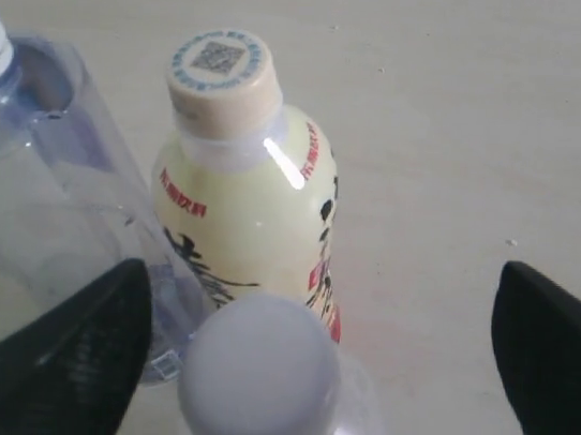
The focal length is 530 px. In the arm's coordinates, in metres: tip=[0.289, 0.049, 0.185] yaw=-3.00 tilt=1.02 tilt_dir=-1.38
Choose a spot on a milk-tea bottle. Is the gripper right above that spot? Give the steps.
Milk-tea bottle: pixel (251, 211)
Where the gripper would land: below the image
Gap right in the image ≈ -0.024 m
Gap up in the image ≈ 0.037 m
Image right, in the arm's axes = (cos(yaw), sin(yaw)) = (cos(-3.00), sin(-3.00)) = (-0.990, -0.141)
Image up, in the arm's axes = (-sin(yaw), cos(yaw)) = (0.141, -0.990)
Move = gap right * image right + gap up * image up = -0.024 * (-0.990, -0.141) + 0.037 * (0.141, -0.990) = (0.029, -0.033) m
Target = tip + move = (0.289, 0.049) + (0.029, -0.033) = (0.318, 0.016) m
Distance to move = sqrt(0.029^2 + (-0.033)^2) = 0.044 m
Lined up (within 0.02 m)? 0.044 >= 0.02, so no
